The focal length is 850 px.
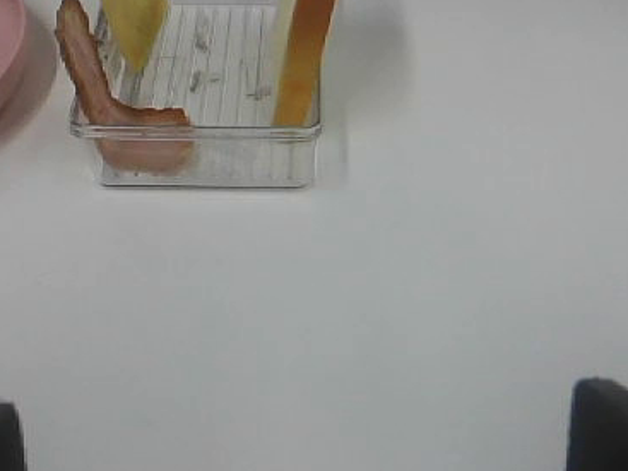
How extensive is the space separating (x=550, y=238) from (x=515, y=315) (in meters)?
0.056

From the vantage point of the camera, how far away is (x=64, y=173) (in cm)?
48.2

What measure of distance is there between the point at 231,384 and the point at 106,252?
105 millimetres

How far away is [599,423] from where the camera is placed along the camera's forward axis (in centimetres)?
11.0

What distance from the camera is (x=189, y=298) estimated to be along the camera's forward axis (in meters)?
0.428

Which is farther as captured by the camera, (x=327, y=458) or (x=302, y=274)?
(x=302, y=274)

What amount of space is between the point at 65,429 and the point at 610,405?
1.038 feet

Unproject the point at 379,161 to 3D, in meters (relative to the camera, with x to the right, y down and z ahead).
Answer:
(0.037, -0.042, 0.492)

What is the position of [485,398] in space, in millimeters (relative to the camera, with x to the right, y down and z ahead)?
(78, 74, 394)

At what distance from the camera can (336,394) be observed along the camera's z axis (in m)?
0.394

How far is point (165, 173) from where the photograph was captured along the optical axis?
469 mm

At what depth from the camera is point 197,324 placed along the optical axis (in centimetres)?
41.8

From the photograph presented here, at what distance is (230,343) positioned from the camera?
411 mm

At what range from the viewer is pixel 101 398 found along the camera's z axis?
39.1 centimetres

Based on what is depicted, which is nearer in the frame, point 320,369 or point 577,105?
point 320,369

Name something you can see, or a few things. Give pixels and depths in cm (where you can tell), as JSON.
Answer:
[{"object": "brown-red bacon strip", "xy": [105, 96], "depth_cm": 45.6}, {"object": "clear plastic tray", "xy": [201, 160]}]

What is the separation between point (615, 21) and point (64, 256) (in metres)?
0.388

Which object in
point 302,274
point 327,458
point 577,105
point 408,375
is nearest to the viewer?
point 327,458
